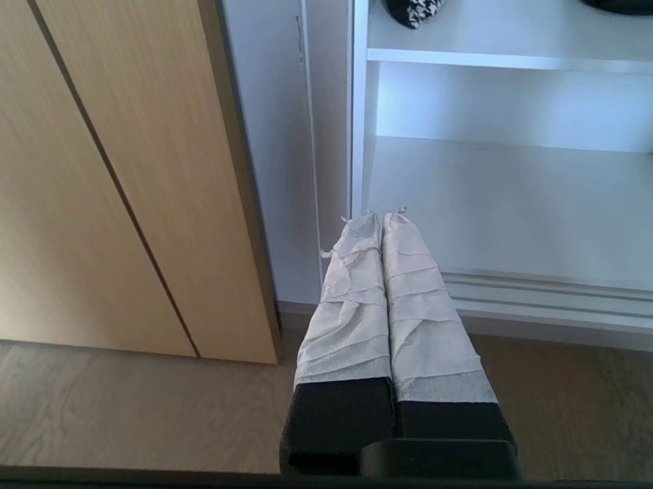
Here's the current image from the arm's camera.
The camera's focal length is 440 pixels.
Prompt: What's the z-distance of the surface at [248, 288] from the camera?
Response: Depth: 66.3cm.

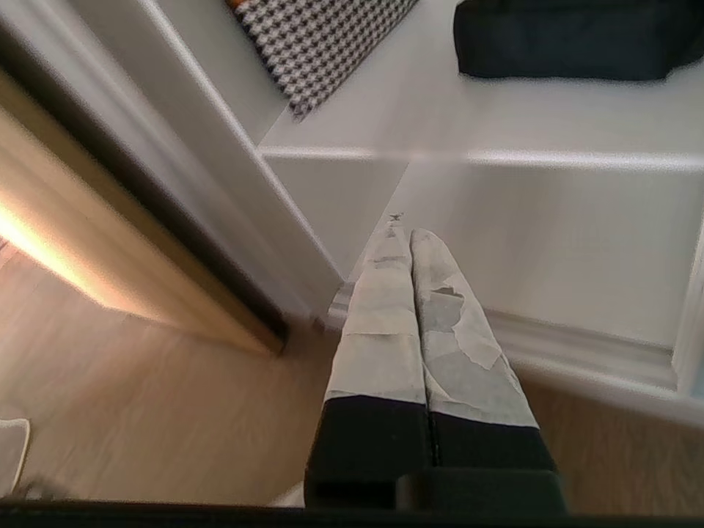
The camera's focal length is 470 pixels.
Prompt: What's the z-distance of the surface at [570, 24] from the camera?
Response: Depth: 57.1cm.

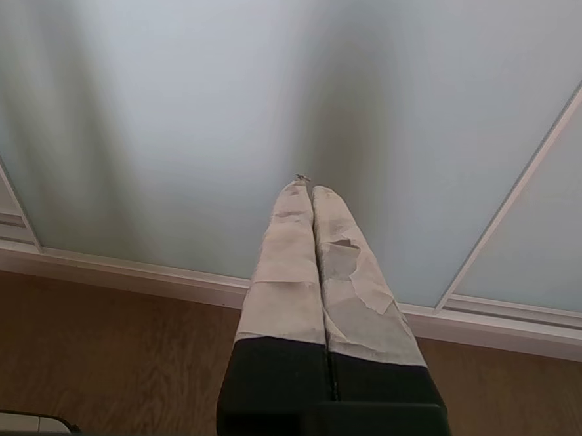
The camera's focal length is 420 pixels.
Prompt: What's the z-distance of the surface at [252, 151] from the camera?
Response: Depth: 60.3cm.

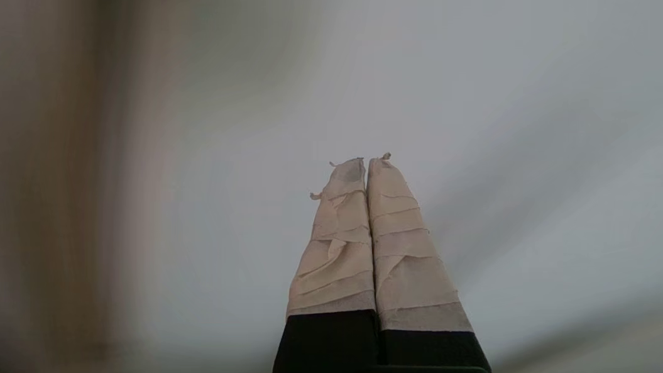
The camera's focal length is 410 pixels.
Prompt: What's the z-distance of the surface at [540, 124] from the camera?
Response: Depth: 36.0cm.

